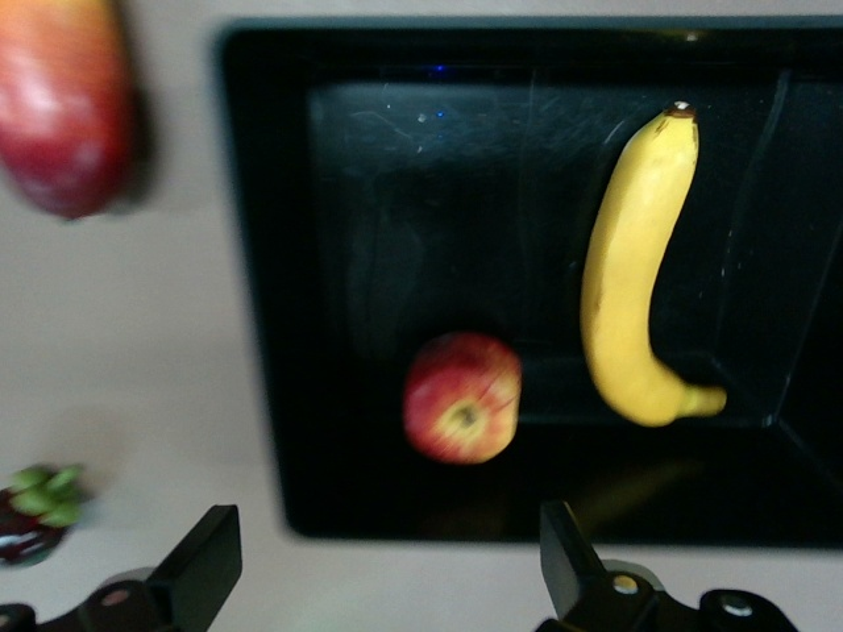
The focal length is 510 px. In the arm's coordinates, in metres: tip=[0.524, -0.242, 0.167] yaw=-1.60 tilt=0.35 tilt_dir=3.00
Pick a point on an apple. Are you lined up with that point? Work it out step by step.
Apple: at (464, 375)
Where the gripper would land: (419, 303)
Offset right in the image ≈ 0.027 m
Offset up in the image ≈ -0.018 m
Image right, in the arm's axes = (cos(yaw), sin(yaw)) = (cos(-1.60), sin(-1.60)) = (-0.029, -1.000)
Image up, in the arm's axes = (-sin(yaw), cos(yaw)) = (1.000, -0.029)
Move = offset right × image right + offset up × image up = 0.027 × (-0.029, -1.000) + (-0.018) × (1.000, -0.029) = (-0.019, -0.026) m
Goal = tip + move = (0.524, -0.242) + (-0.019, -0.026) = (0.505, -0.268) m
Length of the move = √((-0.019)² + (-0.026)²) = 0.032 m
Lined up (within 0.02 m)? 0.032 ≥ 0.02, so no
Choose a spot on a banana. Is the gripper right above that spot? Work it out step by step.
Banana: at (651, 178)
Where the gripper would land: (419, 303)
Offset right in the image ≈ 0.119 m
Offset up in the image ≈ 0.081 m
Image right, in the arm's axes = (cos(yaw), sin(yaw)) = (cos(-1.60), sin(-1.60)) = (-0.029, -1.000)
Image up, in the arm's axes = (-sin(yaw), cos(yaw)) = (1.000, -0.029)
Move = offset right × image right + offset up × image up = 0.119 × (-0.029, -1.000) + 0.081 × (1.000, -0.029) = (0.078, -0.121) m
Goal = tip + move = (0.524, -0.242) + (0.078, -0.121) = (0.602, -0.363) m
Length of the move = √(0.078² + (-0.121)²) = 0.144 m
Lined up (within 0.02 m)? 0.144 ≥ 0.02, so no
